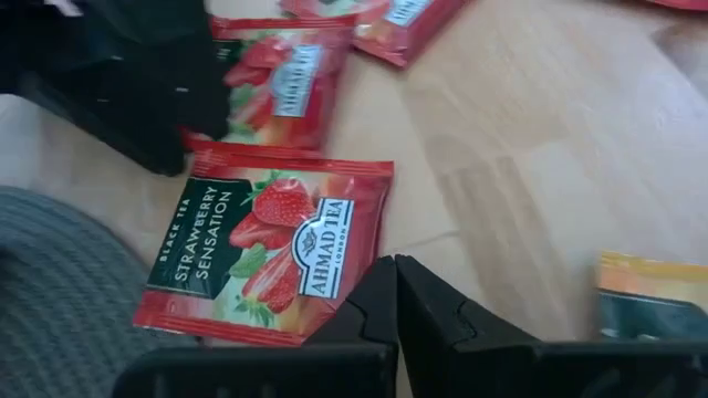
### Out of pixel [342, 158] and pixel [520, 373], which one is the farther away?
Pixel [342, 158]

### the depth at pixel [349, 207]?
4.8 inches

### Which has the larger distance to the camera, pixel [155, 34] or pixel [375, 311]?
Pixel [155, 34]

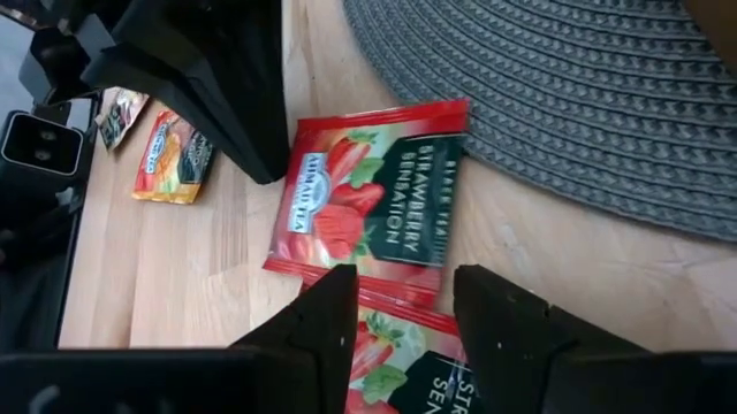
### Out of pixel [96, 255] and pixel [599, 275], which one is the farther away?
Pixel [96, 255]

### the depth at pixel [195, 303]?
6.9 inches

### Which has the larger distance to the camera, pixel [498, 37] or pixel [289, 278]?
Pixel [289, 278]

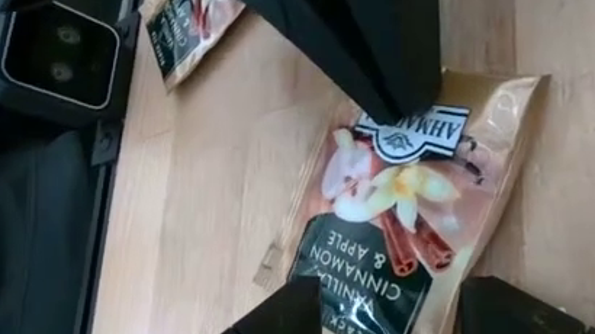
### the depth at pixel [289, 301]?
3.4 inches

